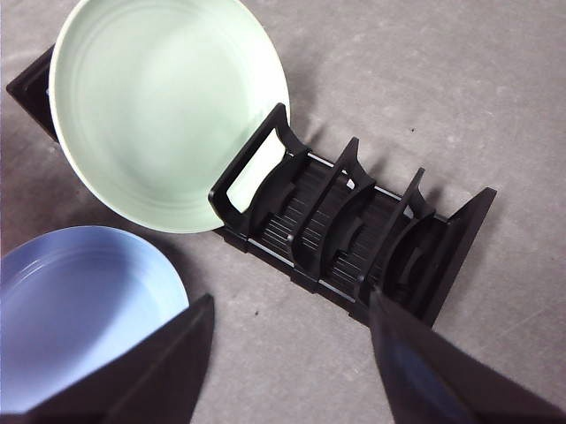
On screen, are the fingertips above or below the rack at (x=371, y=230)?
below
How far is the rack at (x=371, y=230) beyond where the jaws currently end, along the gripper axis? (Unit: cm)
~22.2cm
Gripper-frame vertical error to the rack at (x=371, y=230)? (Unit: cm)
7.3cm down
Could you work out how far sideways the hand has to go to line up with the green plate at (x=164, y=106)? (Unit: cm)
10.2cm left
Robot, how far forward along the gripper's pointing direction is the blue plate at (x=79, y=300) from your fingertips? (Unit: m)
~0.185m
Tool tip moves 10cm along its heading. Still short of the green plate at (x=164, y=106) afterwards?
yes
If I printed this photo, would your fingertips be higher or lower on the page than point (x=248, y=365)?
higher
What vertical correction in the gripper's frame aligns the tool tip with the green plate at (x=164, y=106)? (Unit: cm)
3.4cm up
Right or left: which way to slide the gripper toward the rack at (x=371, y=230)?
right
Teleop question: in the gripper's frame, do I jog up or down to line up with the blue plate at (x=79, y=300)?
down
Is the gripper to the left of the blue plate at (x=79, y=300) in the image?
no
